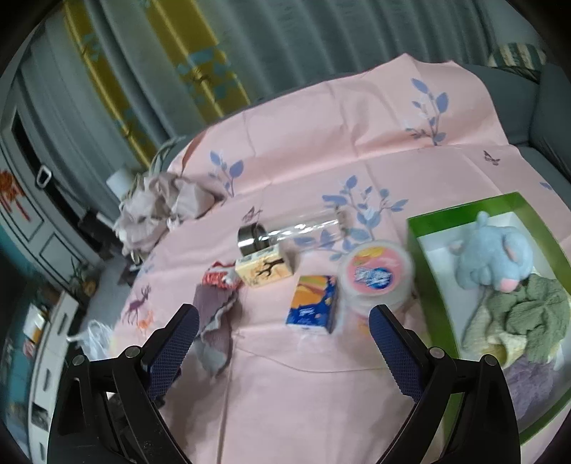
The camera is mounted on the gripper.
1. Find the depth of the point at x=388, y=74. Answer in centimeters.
38 centimetres.
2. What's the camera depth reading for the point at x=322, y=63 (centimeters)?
67 centimetres.
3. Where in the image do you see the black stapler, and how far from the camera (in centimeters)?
Not in this picture.
